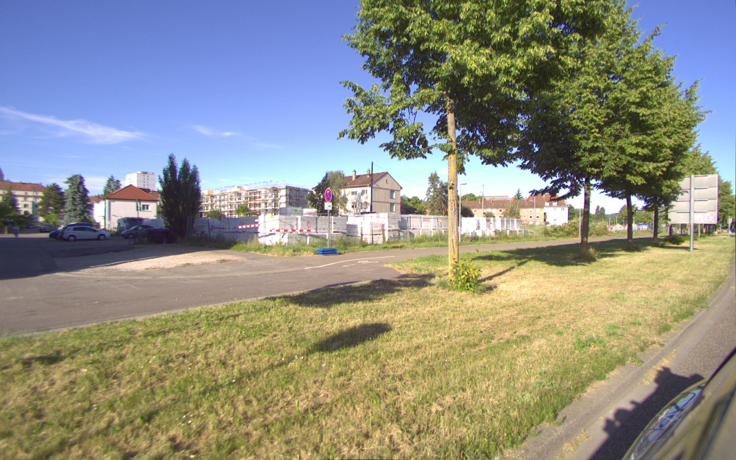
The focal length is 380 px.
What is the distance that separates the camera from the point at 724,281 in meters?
9.56

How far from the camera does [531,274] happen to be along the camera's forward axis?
11638mm

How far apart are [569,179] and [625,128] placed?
286 centimetres

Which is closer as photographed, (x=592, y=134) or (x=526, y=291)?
(x=526, y=291)

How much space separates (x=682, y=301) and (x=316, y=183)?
3690cm

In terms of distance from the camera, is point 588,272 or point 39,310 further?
point 588,272

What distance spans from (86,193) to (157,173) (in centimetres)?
5582

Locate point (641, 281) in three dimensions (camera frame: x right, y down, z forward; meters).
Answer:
(7.12, 1.36, 9.72)

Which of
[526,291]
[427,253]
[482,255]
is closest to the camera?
[526,291]

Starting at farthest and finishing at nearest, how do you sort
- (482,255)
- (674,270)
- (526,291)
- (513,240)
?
(513,240) → (482,255) → (674,270) → (526,291)

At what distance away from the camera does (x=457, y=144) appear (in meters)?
8.82

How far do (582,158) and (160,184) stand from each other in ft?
88.4

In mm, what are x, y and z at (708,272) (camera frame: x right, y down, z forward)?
(9891, 1293, 10890)

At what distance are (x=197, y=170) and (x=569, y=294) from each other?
91.5 ft

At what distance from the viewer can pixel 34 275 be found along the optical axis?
39.6 ft

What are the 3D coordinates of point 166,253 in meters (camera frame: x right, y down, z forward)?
(-9.19, 1.25, 17.81)

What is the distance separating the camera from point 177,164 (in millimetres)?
28741

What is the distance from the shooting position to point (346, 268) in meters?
12.4

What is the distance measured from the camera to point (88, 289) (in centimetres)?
893

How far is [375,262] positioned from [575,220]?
44.2 meters

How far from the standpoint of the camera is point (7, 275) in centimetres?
1199

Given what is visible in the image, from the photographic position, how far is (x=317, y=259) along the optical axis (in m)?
15.2

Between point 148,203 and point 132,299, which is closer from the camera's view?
point 132,299
